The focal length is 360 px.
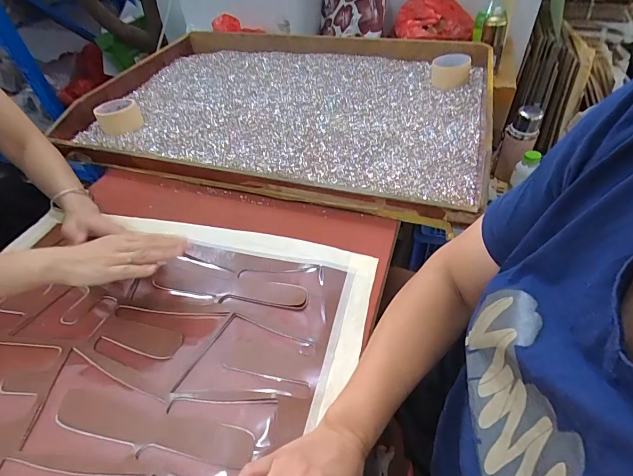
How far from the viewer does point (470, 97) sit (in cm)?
81.4

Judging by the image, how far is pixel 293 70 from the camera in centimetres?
100.4

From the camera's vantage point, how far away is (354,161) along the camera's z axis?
27.77 inches

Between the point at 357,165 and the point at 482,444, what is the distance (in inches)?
20.48

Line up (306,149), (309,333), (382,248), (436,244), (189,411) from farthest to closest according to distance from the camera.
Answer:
(436,244)
(306,149)
(382,248)
(309,333)
(189,411)

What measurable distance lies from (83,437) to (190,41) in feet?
3.74

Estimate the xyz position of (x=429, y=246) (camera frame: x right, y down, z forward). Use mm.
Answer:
(298, 22, 961)

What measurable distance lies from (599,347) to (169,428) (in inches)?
15.86

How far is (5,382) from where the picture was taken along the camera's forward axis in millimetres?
448

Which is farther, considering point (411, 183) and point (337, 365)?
point (411, 183)

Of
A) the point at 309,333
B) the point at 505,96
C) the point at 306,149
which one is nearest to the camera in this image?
the point at 309,333

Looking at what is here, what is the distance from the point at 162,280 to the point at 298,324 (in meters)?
0.22

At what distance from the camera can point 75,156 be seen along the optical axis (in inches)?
30.92

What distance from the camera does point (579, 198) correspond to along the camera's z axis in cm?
24.6

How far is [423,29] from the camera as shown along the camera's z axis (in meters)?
1.17

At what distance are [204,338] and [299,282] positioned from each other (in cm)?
14.8

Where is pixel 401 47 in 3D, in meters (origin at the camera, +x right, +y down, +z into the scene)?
(0.216, -0.482, 0.923)

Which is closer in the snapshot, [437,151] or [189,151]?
[437,151]

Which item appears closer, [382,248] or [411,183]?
[382,248]

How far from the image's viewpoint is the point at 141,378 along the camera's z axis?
1.445 feet

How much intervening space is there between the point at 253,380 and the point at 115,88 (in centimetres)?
87.3

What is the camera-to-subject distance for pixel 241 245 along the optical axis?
0.58 m

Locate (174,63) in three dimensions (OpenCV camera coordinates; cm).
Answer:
(-43.6, -53.5, 111.8)
